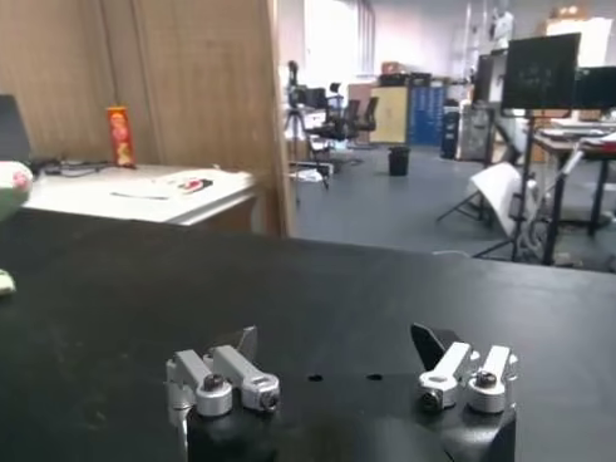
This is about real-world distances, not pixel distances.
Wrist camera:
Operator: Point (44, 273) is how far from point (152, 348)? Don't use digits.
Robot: thirty centimetres
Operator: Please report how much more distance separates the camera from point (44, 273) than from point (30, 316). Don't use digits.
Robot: twelve centimetres
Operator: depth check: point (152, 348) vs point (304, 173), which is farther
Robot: point (304, 173)
